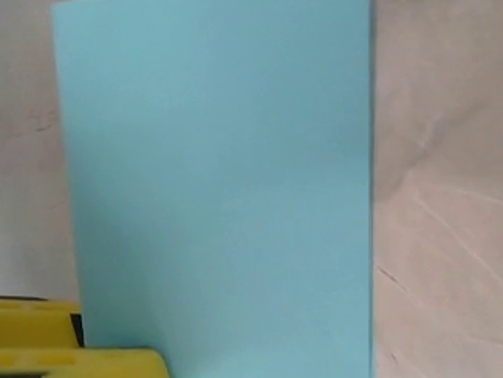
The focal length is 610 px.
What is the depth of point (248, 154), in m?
0.151
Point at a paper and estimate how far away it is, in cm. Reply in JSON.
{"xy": [217, 107], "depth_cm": 15.1}
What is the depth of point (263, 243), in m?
0.154
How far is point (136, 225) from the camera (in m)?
0.160
